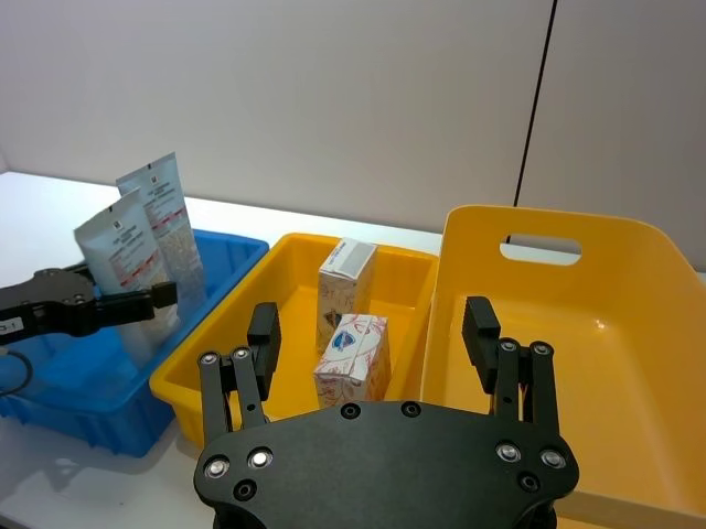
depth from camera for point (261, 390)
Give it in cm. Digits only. 15.3
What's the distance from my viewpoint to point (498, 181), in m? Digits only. 0.529
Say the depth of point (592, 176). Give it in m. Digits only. 0.484
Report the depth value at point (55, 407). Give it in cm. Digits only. 29.9
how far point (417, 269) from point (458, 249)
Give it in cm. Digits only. 4.8
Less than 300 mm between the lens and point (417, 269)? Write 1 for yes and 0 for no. 0
